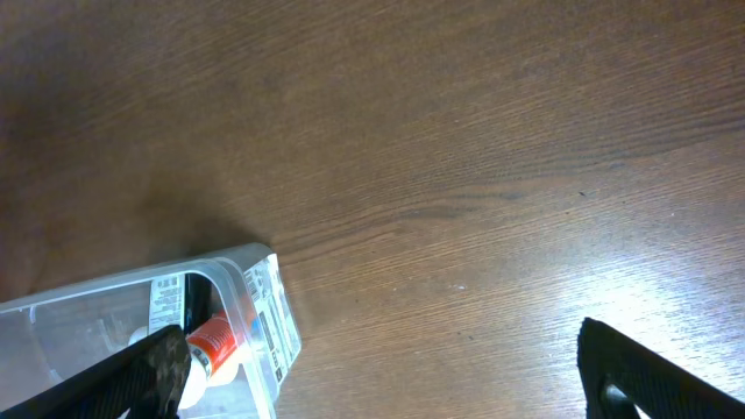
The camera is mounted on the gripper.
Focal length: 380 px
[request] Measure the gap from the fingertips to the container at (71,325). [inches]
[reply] 17
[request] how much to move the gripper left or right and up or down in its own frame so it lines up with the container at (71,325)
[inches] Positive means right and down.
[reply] (-12, 8)
